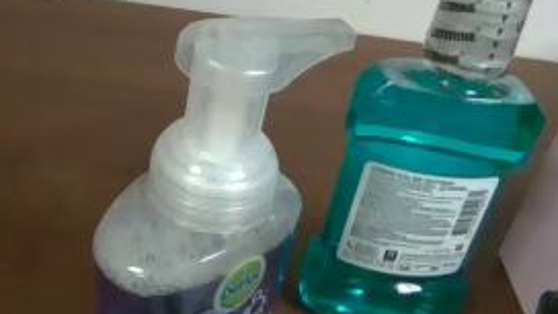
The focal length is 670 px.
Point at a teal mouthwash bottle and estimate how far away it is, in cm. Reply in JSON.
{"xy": [444, 118], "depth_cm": 25.6}
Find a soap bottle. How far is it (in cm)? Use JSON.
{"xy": [193, 245], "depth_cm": 20.5}
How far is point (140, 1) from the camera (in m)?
0.623
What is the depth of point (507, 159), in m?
0.266
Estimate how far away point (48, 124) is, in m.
0.436
